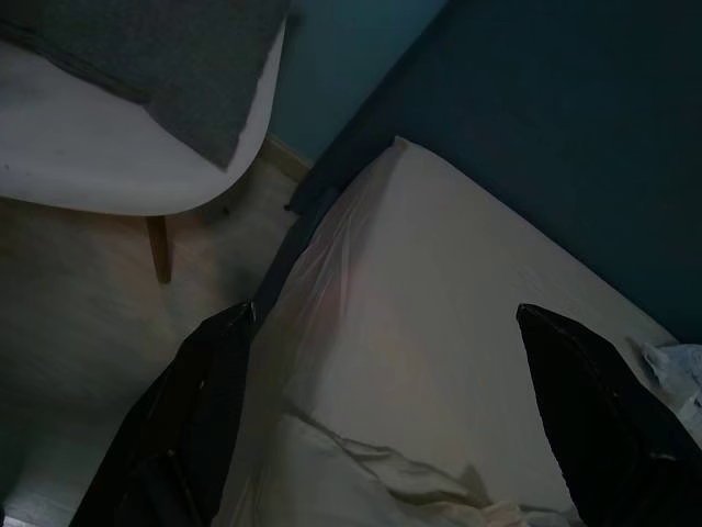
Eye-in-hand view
Prompt: Checking: how far is pixel column 193, row 205 from pixel column 682, row 320? Measure in cm.
Response: Pixel column 193, row 205 and pixel column 682, row 320 are 91.5 cm apart.

Prompt: If I drew a straight line from pixel column 250, row 64 to pixel column 18, row 70, how long would it be? Measure in cm.
Response: As the crow flies, pixel column 250, row 64 to pixel column 18, row 70 is 21.1 cm.

Prompt: Check whether pixel column 682, row 320 lies at a greater depth than pixel column 18, row 70. (yes/no)
Response: Yes

Prompt: camera to pixel column 212, row 427 distance pls
Measure in cm.
Response: The distance from the camera to pixel column 212, row 427 is 8.0 cm.

Prompt: Compared to pixel column 520, row 505, how much farther from the lens is pixel column 238, row 211? Measure in cm.
Response: The front-to-back separation from pixel column 520, row 505 back to pixel column 238, row 211 is 48.1 cm.

Prompt: Pixel column 193, row 205 — depth? Measure in cm.
Response: The camera sees pixel column 193, row 205 at a depth of 45.7 cm.

